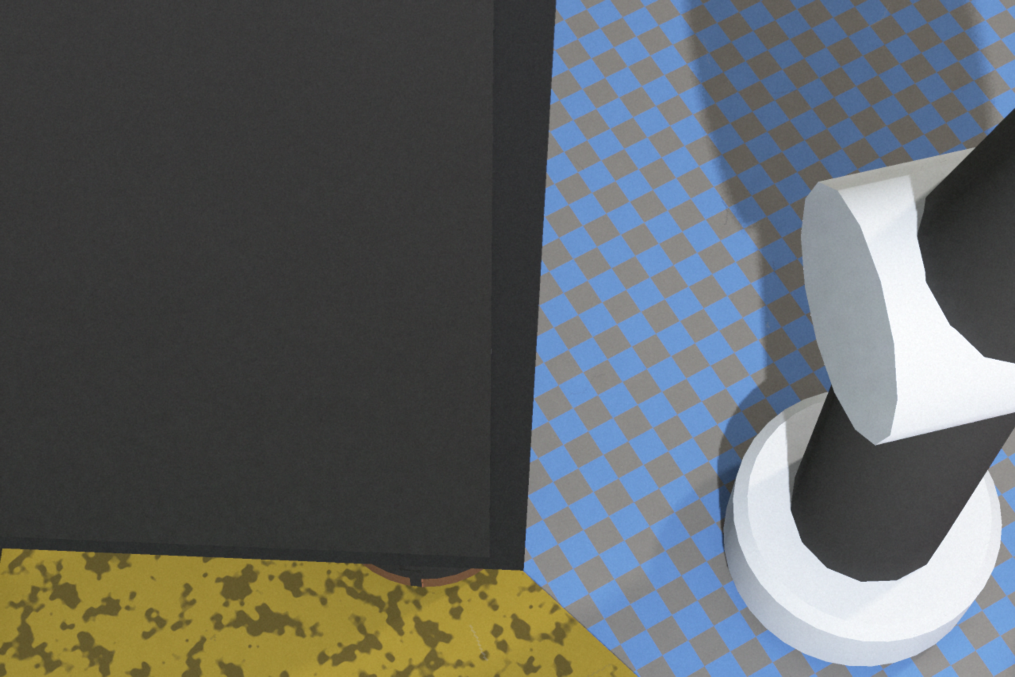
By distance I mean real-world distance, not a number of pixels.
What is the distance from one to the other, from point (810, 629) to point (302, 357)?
0.258 m

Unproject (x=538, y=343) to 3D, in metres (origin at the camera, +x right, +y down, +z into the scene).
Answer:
(0.011, 0.002, 0.670)

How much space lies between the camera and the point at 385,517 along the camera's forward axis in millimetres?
478

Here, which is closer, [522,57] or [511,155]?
[522,57]

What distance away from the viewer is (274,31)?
290mm

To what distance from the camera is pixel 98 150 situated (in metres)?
0.324

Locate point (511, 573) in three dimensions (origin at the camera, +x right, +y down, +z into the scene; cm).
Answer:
(0.1, 7.6, 63.3)

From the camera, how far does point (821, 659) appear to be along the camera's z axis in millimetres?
623

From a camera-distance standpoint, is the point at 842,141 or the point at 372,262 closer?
the point at 372,262

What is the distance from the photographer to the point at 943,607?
23.42 inches

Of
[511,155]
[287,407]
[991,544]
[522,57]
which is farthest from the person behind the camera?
[991,544]

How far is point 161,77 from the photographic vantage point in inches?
11.93

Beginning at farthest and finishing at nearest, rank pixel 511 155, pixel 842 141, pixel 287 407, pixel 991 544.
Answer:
pixel 842 141, pixel 991 544, pixel 287 407, pixel 511 155

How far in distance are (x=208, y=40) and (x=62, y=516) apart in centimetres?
22.3

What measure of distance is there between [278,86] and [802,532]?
335 mm

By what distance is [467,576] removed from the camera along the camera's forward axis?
0.625 metres

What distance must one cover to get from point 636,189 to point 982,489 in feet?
0.548

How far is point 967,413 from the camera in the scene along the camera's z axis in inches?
17.84

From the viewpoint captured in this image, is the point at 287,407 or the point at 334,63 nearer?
the point at 334,63

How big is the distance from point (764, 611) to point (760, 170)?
0.557 feet

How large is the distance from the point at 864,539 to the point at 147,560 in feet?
0.755

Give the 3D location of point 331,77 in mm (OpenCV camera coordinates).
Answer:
(-27, -40, 301)

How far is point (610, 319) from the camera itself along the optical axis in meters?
0.674
